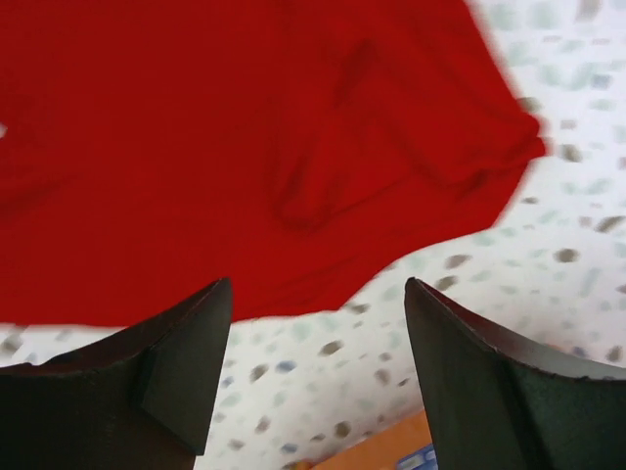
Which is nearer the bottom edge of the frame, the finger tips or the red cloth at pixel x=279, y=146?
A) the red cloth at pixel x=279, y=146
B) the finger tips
B
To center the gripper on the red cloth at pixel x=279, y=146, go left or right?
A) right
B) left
B
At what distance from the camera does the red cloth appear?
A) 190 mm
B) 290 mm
B
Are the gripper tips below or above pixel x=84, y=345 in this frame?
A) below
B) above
B
